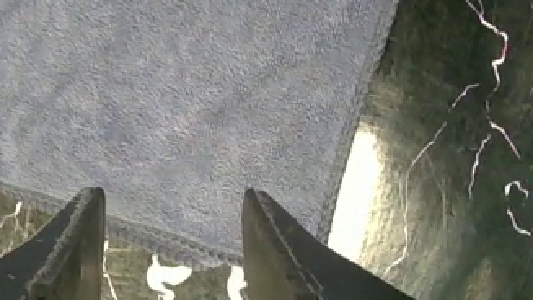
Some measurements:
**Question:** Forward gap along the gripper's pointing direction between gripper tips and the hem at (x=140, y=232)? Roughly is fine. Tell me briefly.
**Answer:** Looks like 74 mm.

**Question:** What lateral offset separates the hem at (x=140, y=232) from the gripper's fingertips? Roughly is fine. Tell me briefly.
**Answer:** 16 mm left to line up with the hem at (x=140, y=232).

